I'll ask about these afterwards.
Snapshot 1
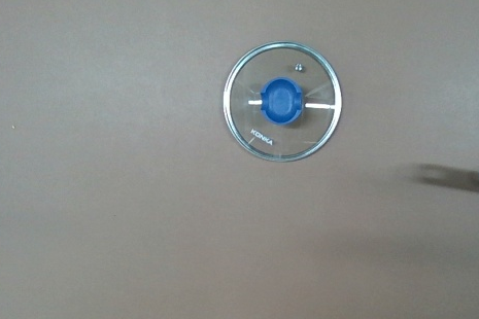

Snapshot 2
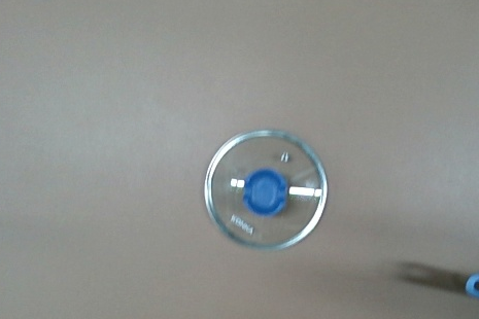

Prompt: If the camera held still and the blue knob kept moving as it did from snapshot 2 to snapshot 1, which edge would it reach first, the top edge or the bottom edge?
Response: the top edge

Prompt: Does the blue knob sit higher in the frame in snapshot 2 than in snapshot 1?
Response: no

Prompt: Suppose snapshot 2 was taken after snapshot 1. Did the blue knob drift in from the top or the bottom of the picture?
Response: the top

